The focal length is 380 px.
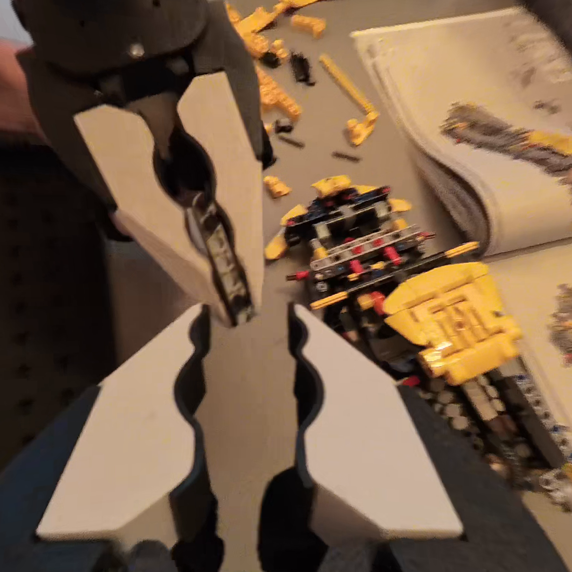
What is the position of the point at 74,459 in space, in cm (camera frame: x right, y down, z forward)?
(-4.2, 3.4, 6.7)

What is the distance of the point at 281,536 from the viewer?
0.20 m

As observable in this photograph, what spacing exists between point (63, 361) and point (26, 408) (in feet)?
0.11

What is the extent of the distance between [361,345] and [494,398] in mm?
84

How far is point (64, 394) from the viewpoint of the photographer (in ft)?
0.68

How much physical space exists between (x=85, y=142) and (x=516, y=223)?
28.1 cm

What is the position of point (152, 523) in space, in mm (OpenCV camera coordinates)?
(-23, 41, 58)

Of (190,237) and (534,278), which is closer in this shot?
(190,237)

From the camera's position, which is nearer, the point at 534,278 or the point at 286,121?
the point at 534,278

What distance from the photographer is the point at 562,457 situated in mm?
213

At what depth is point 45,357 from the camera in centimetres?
21.7

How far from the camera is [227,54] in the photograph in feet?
0.58

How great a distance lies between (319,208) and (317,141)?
0.09m

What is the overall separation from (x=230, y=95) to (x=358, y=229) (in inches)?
6.13

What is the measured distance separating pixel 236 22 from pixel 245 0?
4.6 centimetres

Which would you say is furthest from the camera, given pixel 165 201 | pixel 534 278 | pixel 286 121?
pixel 286 121

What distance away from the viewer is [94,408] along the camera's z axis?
0.08 metres

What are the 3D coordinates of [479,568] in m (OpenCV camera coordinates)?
(0.029, 0.043, 0.054)

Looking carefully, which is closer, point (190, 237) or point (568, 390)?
point (190, 237)

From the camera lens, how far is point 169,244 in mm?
152

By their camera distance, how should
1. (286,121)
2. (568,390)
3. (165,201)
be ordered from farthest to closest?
(286,121), (568,390), (165,201)

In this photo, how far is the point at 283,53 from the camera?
39.6 centimetres

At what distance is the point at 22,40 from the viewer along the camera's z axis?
37.4 centimetres
